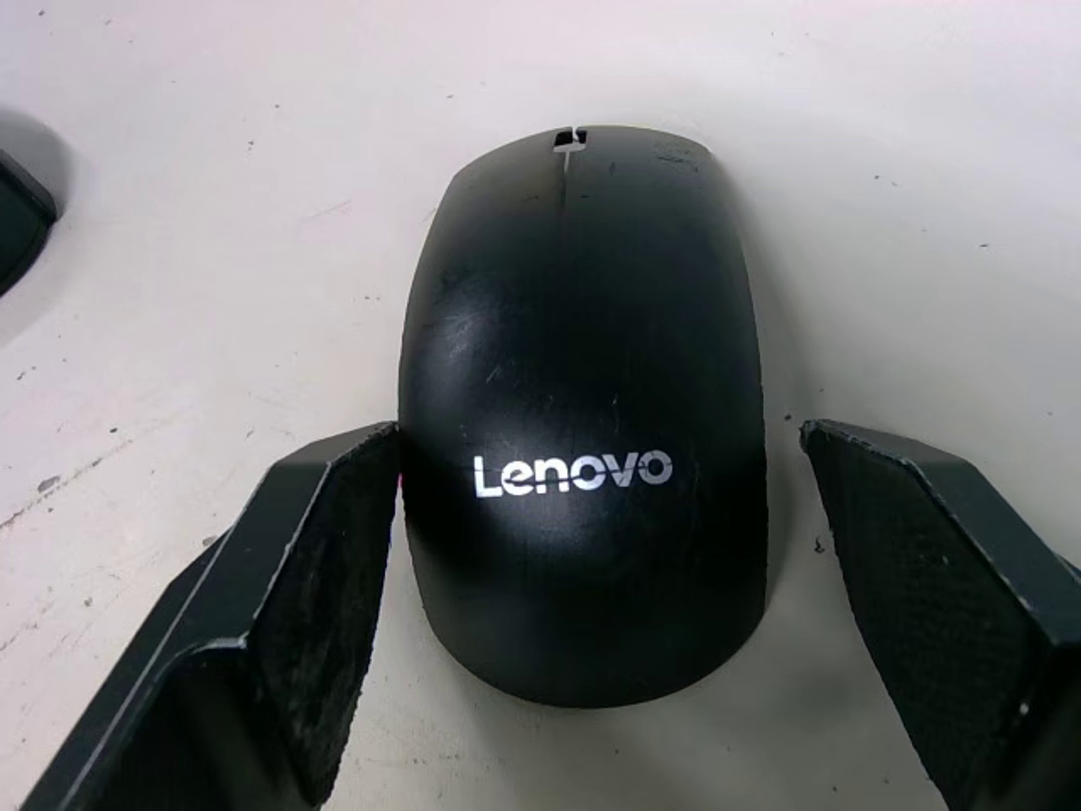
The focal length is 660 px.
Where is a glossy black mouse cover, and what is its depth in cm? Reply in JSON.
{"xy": [583, 435], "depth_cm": 8.6}
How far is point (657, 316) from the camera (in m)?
0.095
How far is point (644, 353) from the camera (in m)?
0.091
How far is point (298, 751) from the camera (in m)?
0.062
